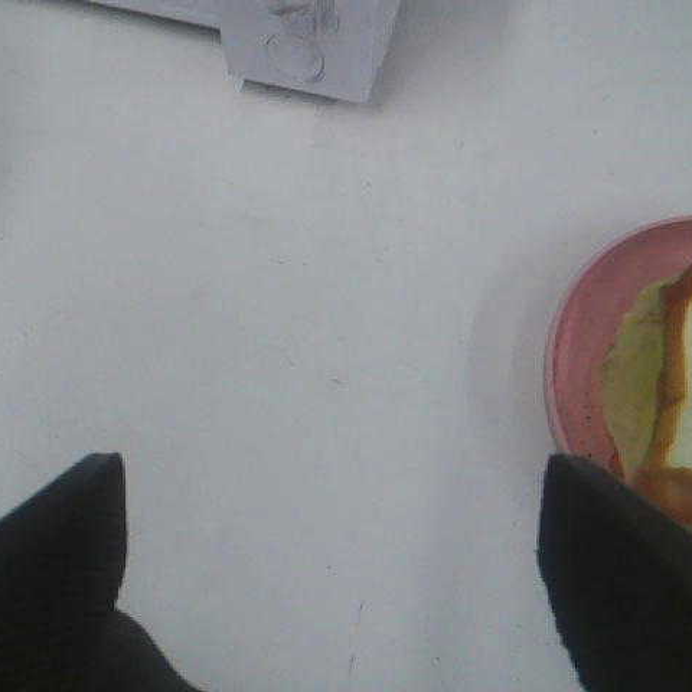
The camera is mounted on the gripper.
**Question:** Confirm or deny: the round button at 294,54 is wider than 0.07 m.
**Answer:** Nope.

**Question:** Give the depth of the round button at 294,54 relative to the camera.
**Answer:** Its depth is about 0.431 m.

